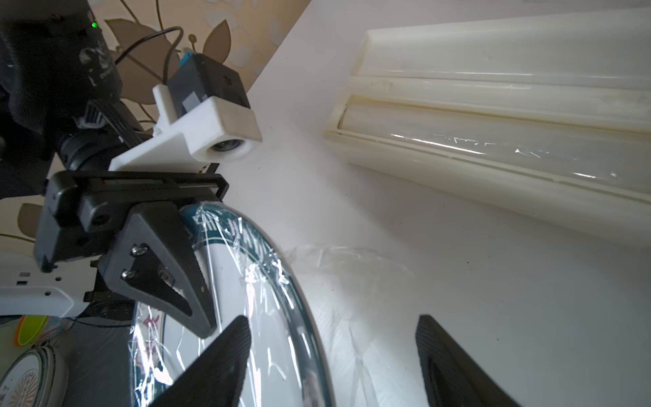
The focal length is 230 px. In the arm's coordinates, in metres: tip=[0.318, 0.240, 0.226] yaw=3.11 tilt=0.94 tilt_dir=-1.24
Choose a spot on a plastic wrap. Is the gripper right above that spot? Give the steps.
Plastic wrap: at (247, 274)
Where the gripper would land: (329, 331)
Error right in the image ~ -0.045 m
Error up in the image ~ 0.023 m
Image right, in the arm's axes = (cos(yaw), sin(yaw)) = (cos(3.11), sin(3.11)) = (-1.000, 0.032)
Image up, in the arm's axes = (-sin(yaw), cos(yaw)) = (-0.032, -1.000)
Move = error right * image right + error up * image up = -0.045 * (-1.000, 0.032) + 0.023 * (-0.032, -1.000) = (0.044, -0.024) m
Goal = tip + move = (0.318, 0.240) + (0.044, -0.024) = (0.362, 0.216) m
Length of the move = sqrt(0.044**2 + (-0.024)**2) = 0.050 m
Lined up (within 0.02 m)? 0.050 >= 0.02, so no
